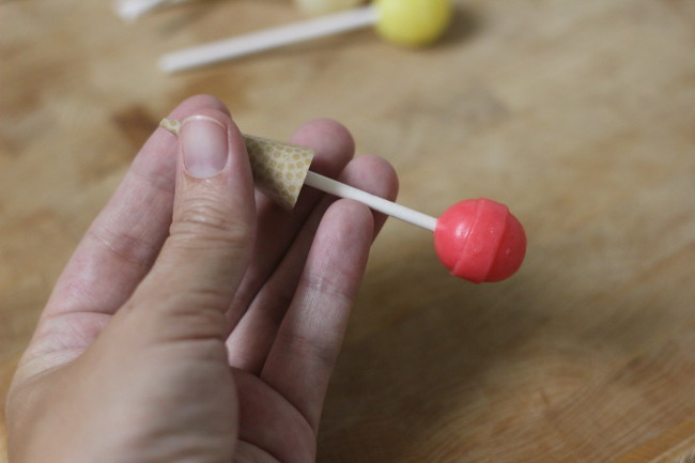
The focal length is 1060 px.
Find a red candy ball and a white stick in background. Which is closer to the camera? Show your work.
Red candy ball: pixel (480, 241), depth ≈ 26.4 cm
White stick in background: pixel (267, 39), depth ≈ 38.7 cm
Comparison: 26.4 < 38.7
Closer: red candy ball
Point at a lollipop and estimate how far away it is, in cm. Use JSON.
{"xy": [457, 231], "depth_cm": 26.8}
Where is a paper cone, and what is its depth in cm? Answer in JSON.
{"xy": [272, 166], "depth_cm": 27.7}
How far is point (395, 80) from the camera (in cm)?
38.2
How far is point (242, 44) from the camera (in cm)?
38.7
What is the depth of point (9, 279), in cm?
32.5
